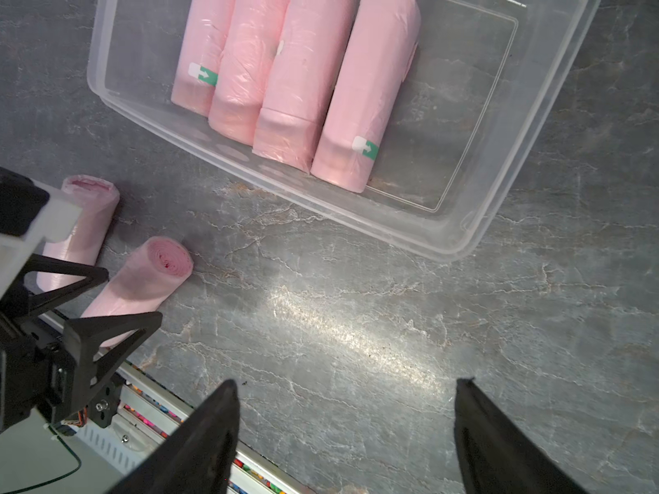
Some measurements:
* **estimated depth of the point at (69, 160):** 36.1 cm
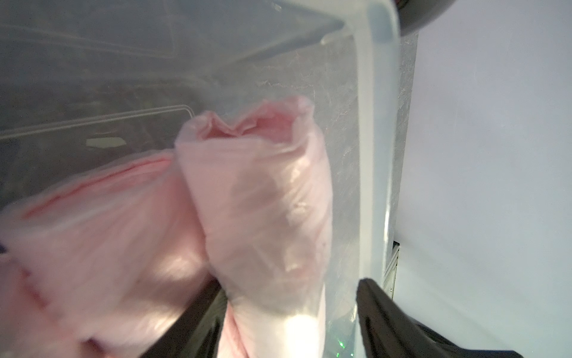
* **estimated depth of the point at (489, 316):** 48.8 cm
